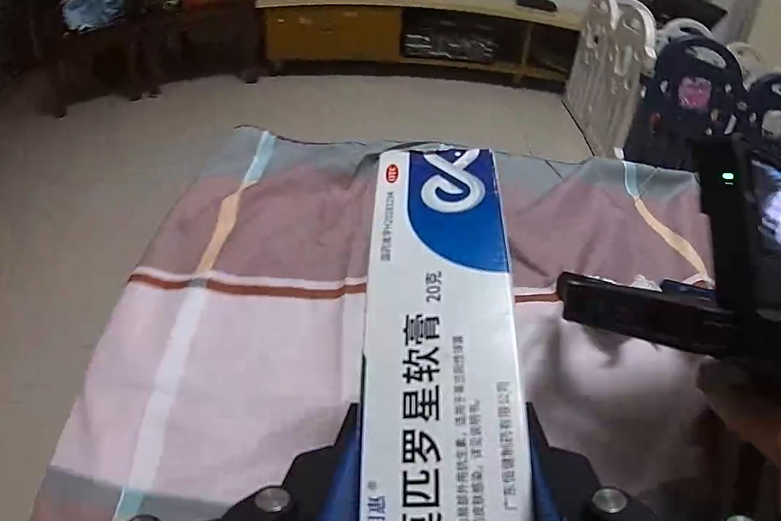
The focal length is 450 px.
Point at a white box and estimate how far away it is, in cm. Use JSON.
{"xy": [446, 442], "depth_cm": 9.5}
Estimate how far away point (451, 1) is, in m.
1.699
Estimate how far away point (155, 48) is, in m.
1.588
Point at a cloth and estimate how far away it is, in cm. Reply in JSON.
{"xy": [226, 356], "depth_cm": 24.6}
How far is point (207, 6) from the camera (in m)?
1.466
